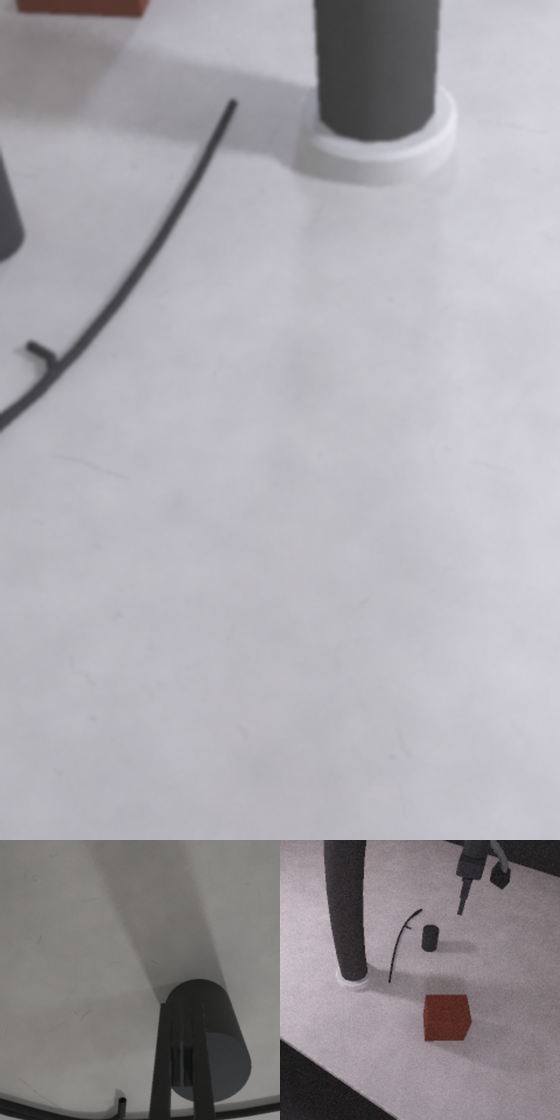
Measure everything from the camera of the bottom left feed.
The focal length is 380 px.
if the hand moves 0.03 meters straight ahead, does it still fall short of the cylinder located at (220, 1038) Yes
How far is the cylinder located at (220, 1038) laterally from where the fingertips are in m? 0.019 meters right
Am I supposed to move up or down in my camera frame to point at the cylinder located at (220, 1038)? Down
